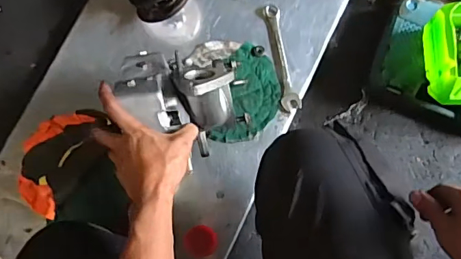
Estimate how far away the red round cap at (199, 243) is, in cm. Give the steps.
Edges: (184, 241), (217, 241)
Physical size across the line of sight ≈ 5.7 cm
Size in the image = 217 - 184 = 33 px
Focal length ≈ 440 px
Distance = focal length * physical size / size in the image = 440 * 5.7 / 33 = 76.0 cm
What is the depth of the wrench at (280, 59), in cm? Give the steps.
Edges: (266, 4), (292, 110)
Physical size across the line of sight ≈ 19.8 cm
Size in the image = sqrt((292 - 266)^2 + (110 - 4)^2) = 109 px
Distance = focal length * physical size / size in the image = 440 * 19.8 / 109 = 79.9 cm
